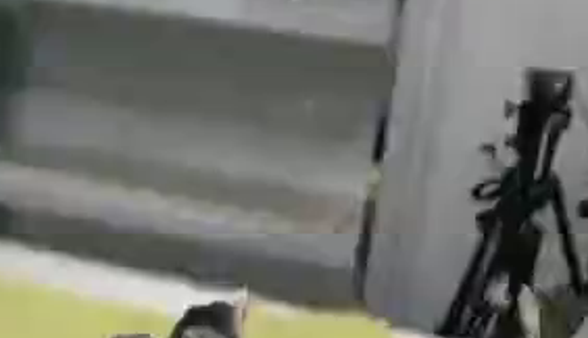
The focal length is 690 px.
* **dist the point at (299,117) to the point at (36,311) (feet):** 3.5
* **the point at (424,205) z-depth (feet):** 5.1
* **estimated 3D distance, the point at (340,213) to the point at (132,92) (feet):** 2.2
